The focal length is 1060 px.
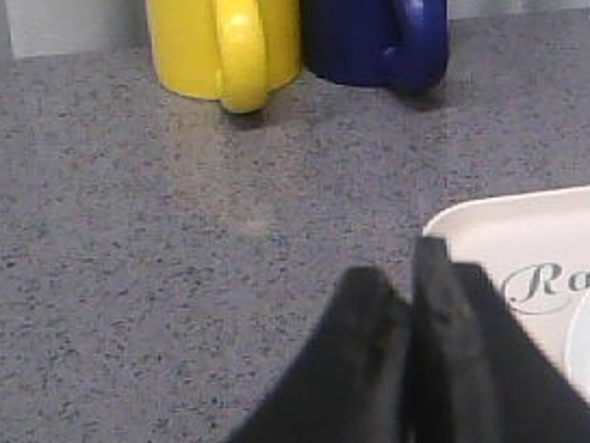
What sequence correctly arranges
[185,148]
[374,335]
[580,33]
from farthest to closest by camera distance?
[580,33] > [185,148] > [374,335]

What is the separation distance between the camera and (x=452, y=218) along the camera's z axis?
47.9cm

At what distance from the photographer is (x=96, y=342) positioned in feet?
1.45

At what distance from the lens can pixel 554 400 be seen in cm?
8.8

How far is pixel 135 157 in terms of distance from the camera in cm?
56.4

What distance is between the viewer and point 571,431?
8.3 cm

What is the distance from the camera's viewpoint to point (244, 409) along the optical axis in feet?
1.31

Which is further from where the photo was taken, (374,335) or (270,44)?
(270,44)

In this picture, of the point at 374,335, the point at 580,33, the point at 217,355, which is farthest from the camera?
the point at 580,33

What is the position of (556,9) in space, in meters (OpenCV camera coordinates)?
(0.176, -0.142, 0.697)

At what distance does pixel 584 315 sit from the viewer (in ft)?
1.32

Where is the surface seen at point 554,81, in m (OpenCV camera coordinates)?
(0.151, -0.081, 0.606)

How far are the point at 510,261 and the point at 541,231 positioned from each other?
0.03m

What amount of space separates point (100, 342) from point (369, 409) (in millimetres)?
362

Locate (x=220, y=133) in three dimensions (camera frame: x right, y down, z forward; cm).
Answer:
(-4.0, -4.8, 58.1)

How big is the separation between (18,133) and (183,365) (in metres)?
0.23

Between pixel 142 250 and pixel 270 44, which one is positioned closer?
pixel 142 250

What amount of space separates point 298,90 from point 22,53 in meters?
0.18

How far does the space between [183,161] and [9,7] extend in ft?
0.62

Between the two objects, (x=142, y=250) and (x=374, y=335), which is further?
(x=142, y=250)

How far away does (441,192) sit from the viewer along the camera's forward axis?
1.687 ft

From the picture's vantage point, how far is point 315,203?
1.691ft

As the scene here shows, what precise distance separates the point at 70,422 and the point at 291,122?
0.23 meters
